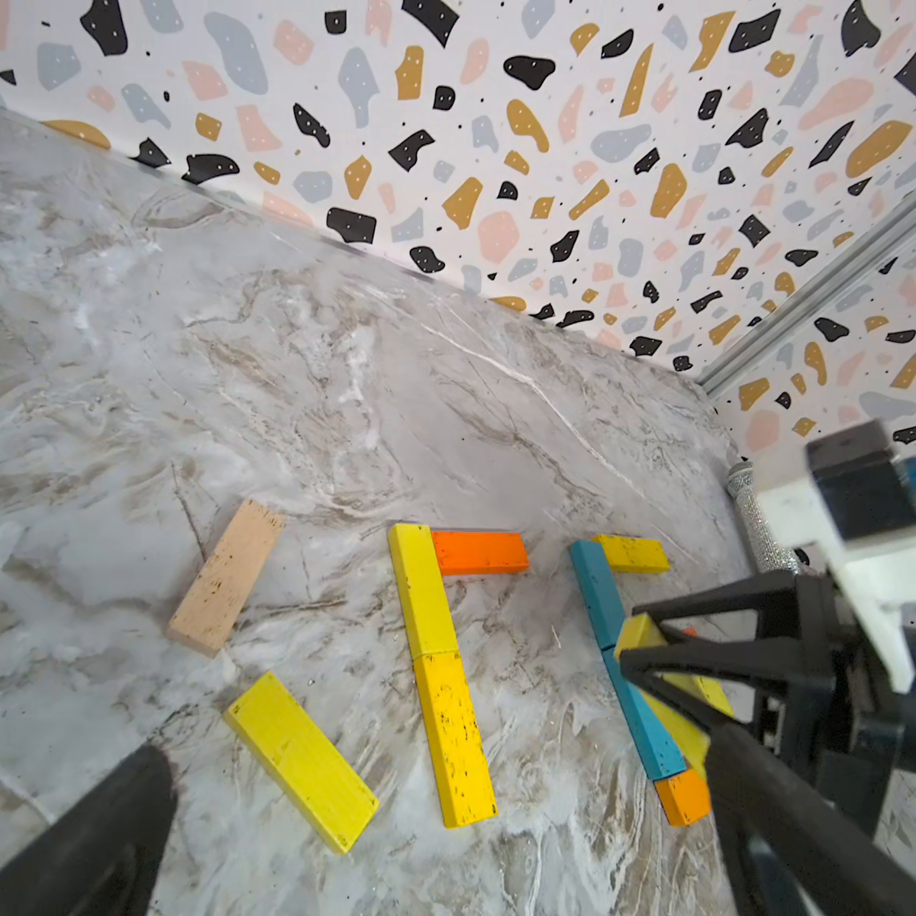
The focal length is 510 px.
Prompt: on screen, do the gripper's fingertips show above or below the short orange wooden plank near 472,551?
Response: below

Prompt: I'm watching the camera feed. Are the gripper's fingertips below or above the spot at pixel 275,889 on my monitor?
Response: above

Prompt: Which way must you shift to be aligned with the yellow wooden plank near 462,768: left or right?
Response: right

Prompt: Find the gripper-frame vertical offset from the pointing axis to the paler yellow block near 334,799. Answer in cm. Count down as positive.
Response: 16.9

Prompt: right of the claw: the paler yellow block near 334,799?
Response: no

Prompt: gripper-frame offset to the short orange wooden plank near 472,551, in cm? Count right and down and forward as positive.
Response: [4.0, 13.7, 26.3]

